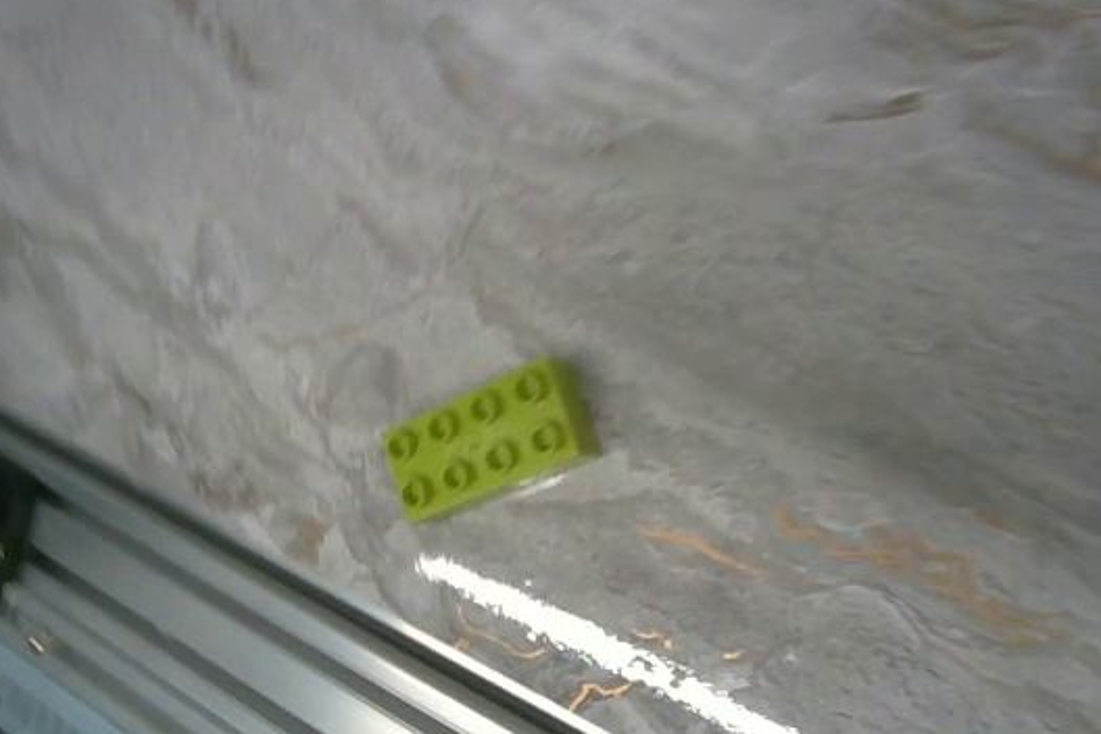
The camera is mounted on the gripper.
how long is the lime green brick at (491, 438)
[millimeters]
roughly 67 mm

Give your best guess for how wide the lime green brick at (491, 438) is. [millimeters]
roughly 32 mm

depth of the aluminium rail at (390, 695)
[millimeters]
roughly 291 mm

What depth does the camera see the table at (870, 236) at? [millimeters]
roughly 221 mm

